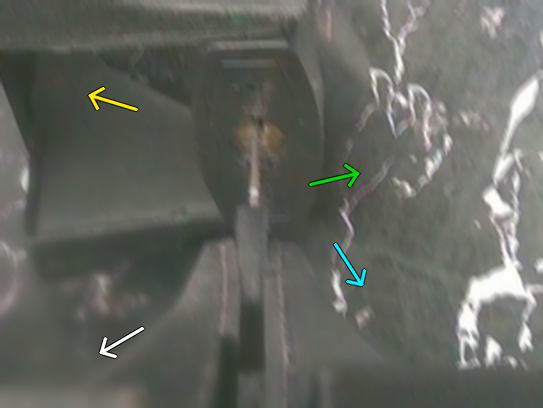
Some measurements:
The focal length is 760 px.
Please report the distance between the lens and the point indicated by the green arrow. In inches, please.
roughly 8.5 inches
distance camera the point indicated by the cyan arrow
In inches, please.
roughly 8.3 inches
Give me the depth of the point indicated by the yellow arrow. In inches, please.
roughly 8.5 inches
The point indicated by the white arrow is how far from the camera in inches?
roughly 9.7 inches
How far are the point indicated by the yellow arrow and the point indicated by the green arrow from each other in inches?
roughly 3.1 inches
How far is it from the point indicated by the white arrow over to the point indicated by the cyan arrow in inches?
roughly 3.6 inches
